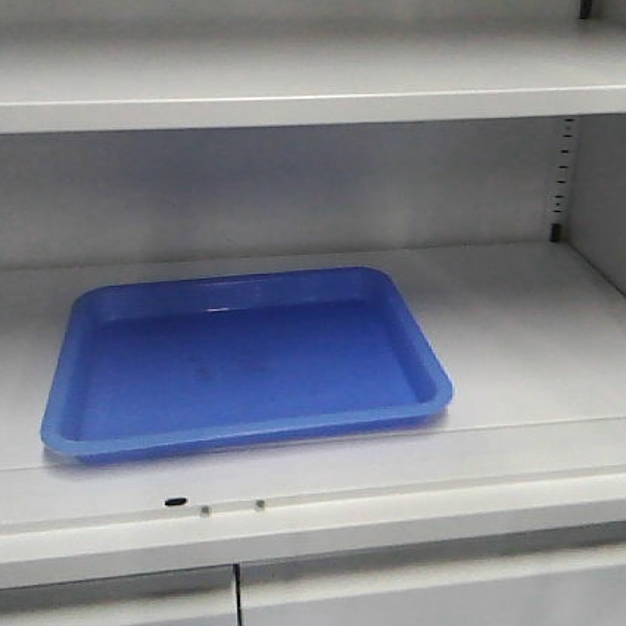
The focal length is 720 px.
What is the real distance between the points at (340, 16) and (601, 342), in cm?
46.4
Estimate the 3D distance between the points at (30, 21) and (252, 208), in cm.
32.5
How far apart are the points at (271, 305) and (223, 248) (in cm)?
16.9
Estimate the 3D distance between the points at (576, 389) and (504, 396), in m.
0.071
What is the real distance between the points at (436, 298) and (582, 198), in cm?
22.0
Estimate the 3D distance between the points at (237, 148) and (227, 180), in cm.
4.3
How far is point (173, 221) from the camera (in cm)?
90.9
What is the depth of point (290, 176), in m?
0.912
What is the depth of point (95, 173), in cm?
87.0
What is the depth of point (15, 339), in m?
0.738
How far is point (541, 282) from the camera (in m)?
0.848
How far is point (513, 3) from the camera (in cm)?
86.4
